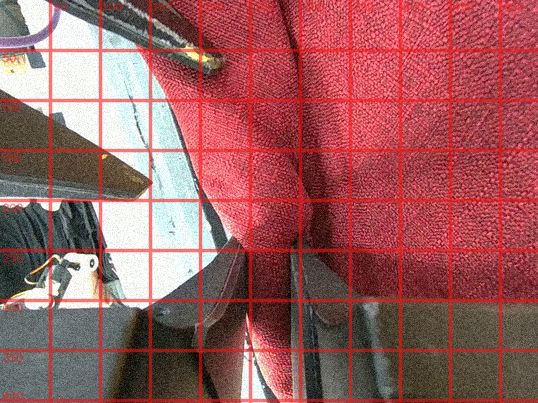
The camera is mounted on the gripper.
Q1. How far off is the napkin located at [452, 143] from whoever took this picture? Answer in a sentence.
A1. The scene depth at the napkin located at [452, 143] is 8.7 cm.

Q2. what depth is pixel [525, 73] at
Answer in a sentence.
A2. The picture puts pixel [525, 73] at a depth of 7.1 cm.

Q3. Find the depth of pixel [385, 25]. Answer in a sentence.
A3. From the viewpoint of this photo, pixel [385, 25] is 9.1 cm away.

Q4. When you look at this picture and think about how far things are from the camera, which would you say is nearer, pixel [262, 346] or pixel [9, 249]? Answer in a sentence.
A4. Of pixel [262, 346] and pixel [9, 249], nearest the camera position is pixel [262, 346].

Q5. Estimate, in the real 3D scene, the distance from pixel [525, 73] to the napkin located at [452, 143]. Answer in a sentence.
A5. The direct distance between pixel [525, 73] and the napkin located at [452, 143] works out to 2.1 cm.

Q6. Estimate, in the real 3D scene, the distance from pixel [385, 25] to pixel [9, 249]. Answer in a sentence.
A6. The distance separating pixel [385, 25] and pixel [9, 249] is roughly 139.0 cm.

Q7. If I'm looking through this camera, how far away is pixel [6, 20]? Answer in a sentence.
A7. Measured from the camera, pixel [6, 20] is 300.8 cm away.

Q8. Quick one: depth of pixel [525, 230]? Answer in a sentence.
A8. By my estimate, pixel [525, 230] is 7.9 cm from the camera.

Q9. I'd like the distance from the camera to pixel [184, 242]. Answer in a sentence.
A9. The z-distance from the camera to pixel [184, 242] is 28.9 cm.

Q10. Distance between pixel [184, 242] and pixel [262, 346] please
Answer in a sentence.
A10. The Euclidean distance from pixel [184, 242] to pixel [262, 346] measures 18.7 cm.

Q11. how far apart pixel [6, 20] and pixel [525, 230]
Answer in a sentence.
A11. The vector from pixel [6, 20] to pixel [525, 230] has a length of 401.3 cm.

